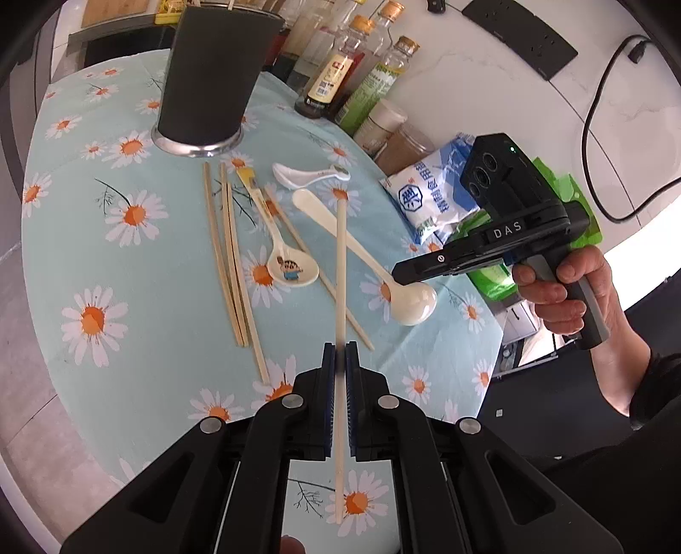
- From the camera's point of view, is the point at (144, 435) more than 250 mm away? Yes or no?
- no
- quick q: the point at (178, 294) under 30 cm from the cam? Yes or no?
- yes
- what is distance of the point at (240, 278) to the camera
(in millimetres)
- around 201 mm
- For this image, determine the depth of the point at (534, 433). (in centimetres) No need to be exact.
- around 74 cm
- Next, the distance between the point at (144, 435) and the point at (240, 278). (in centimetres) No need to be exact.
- around 14 cm
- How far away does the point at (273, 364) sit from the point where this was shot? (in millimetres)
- around 187 mm
